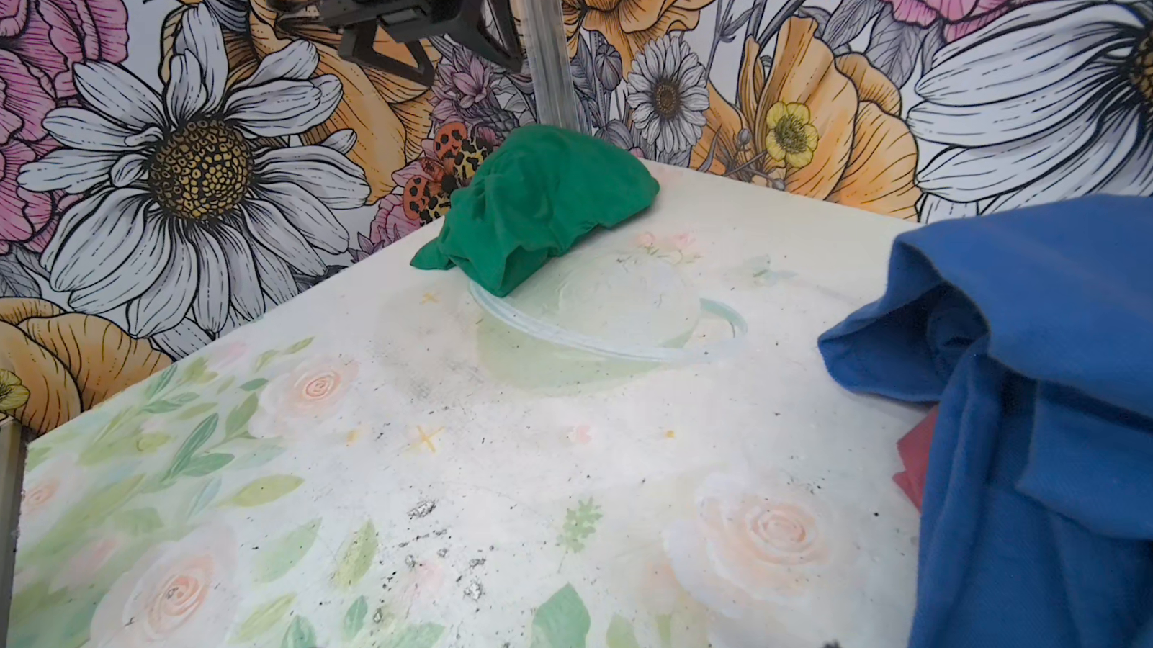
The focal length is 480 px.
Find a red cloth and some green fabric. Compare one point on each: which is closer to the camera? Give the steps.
Red cloth: at (912, 447), depth ≈ 25.6 cm
Green fabric: at (557, 186), depth ≈ 49.2 cm
Depths: 25.6 < 49.2
Closer: red cloth
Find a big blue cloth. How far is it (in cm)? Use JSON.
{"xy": [1080, 324], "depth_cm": 13.9}
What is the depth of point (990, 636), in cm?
19.0
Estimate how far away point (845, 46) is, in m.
0.411
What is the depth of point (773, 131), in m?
0.495
